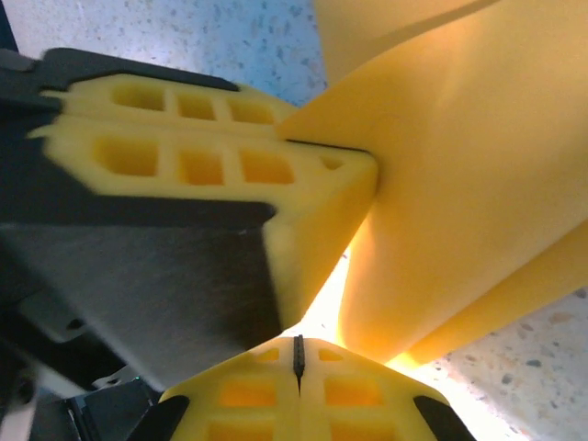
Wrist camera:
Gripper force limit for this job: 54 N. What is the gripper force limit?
54 N
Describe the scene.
A gripper with yellow, ribbed fingers and dark mounts is next to a smooth, curved yellow-orange object. Beneath them is a pale speckled surface. Bright light glows between the fingers and the object.
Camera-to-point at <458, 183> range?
around 68 millimetres
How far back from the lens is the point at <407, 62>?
around 66 millimetres
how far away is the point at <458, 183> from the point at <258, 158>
around 38 millimetres
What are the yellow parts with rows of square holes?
Gripper fingers
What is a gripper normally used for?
Grasping and holding objects
